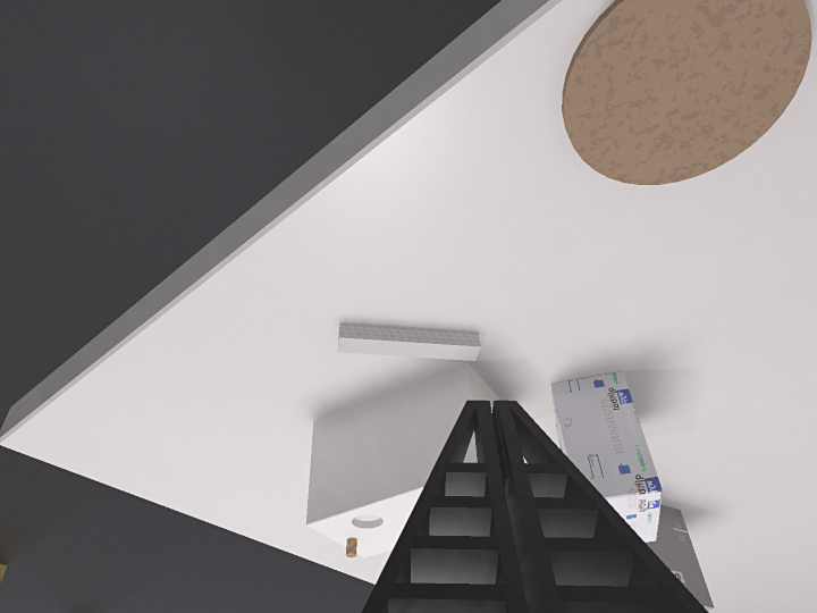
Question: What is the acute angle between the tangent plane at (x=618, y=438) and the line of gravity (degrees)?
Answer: 0

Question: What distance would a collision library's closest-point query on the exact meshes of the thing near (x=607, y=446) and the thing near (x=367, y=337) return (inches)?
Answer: 2.4

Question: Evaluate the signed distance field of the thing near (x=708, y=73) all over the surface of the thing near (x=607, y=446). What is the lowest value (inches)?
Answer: 5.3

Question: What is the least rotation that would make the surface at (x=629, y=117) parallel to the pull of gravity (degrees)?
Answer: 90

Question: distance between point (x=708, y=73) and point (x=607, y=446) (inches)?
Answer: 7.6

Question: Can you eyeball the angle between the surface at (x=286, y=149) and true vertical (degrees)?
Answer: 90

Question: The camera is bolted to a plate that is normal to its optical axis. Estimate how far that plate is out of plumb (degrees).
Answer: 43

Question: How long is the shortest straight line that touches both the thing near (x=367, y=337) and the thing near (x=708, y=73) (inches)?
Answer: 4.4

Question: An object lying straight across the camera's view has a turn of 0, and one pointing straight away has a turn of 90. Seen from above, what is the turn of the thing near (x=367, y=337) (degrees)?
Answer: 8

